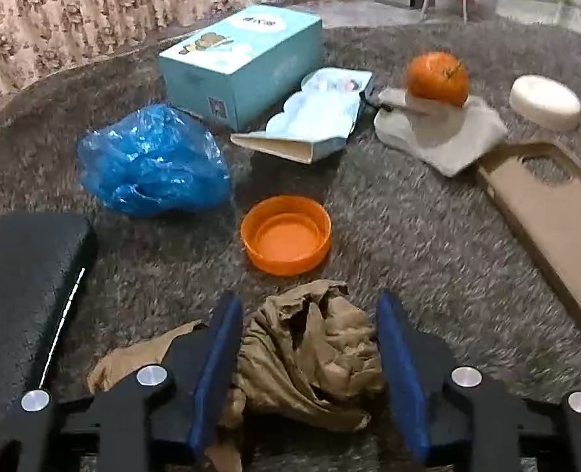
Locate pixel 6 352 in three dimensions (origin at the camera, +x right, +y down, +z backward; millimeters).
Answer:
(-123, 53, -136)

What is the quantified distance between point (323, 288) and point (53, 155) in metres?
0.240

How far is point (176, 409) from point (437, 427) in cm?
5.1

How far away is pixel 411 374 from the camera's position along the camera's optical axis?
3.17 inches

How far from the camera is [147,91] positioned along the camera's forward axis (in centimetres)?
30.2

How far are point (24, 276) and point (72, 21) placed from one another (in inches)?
85.63

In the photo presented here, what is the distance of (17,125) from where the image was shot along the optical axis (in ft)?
0.949

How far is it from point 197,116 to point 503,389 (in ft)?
0.856

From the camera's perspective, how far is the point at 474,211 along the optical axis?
0.632 feet

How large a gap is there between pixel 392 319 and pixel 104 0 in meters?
2.306

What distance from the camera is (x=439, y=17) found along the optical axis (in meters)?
2.127

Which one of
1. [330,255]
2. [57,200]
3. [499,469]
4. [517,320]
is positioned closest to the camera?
[499,469]

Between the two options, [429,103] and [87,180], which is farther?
[429,103]

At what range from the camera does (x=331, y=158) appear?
23.4 centimetres

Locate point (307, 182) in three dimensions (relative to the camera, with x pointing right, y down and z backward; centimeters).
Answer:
(0.9, -3.0, -21.9)

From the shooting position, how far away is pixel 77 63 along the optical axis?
6.073ft

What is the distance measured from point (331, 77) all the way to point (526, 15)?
2.024 m

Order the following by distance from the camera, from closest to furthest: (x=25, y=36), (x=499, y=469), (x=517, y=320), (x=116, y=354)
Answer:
(x=499, y=469) < (x=116, y=354) < (x=517, y=320) < (x=25, y=36)

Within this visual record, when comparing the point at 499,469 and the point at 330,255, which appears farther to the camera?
the point at 330,255

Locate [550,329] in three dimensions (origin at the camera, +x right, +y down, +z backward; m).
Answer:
(0.108, 0.042, -0.139)

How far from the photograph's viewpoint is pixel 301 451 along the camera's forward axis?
121 mm

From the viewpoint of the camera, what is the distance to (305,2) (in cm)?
244.9
